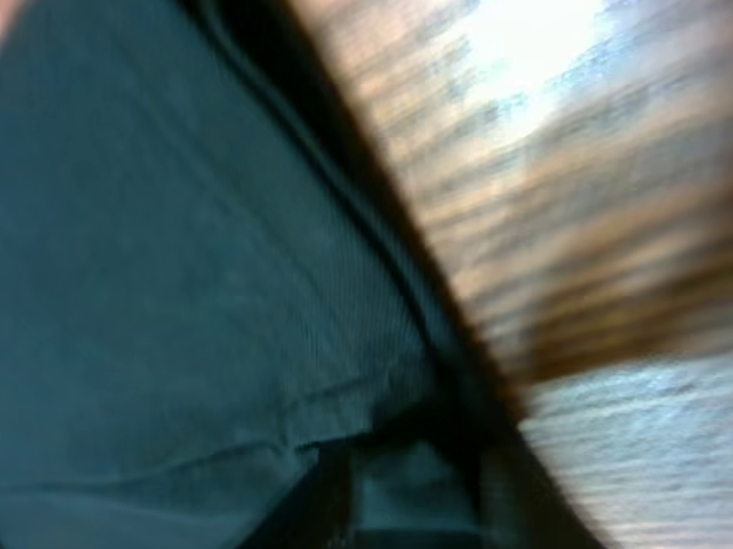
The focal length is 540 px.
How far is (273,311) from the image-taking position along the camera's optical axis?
12.2cm

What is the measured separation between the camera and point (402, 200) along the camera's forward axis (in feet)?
0.320

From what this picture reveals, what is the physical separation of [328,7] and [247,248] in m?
0.052

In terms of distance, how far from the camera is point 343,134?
0.314 feet

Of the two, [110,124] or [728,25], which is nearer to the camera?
[728,25]

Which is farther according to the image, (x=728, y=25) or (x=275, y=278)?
(x=275, y=278)

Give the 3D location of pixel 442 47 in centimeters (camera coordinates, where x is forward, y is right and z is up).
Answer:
(8.0, 1.2, 3.4)

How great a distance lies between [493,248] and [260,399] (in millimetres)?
76

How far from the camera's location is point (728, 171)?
0.069m

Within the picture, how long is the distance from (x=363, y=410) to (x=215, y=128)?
0.218 feet

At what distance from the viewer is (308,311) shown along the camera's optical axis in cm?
11.7

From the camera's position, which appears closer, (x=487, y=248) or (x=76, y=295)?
(x=487, y=248)

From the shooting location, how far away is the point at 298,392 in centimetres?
12.9

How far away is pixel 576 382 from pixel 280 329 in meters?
0.065

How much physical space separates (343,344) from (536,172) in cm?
5.6

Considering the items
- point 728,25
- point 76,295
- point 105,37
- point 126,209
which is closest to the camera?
point 728,25

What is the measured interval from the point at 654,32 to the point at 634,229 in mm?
28

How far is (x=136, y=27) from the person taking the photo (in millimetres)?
104

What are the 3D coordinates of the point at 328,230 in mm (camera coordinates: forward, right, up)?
(105, -7, 8)

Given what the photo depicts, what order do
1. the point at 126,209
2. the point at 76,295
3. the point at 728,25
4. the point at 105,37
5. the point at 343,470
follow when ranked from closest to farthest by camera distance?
the point at 728,25, the point at 343,470, the point at 105,37, the point at 126,209, the point at 76,295

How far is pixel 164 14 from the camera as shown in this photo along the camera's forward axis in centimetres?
10.0

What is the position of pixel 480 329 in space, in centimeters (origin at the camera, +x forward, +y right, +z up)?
(10.3, 2.2, -1.1)

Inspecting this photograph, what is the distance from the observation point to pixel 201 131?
4.25 inches
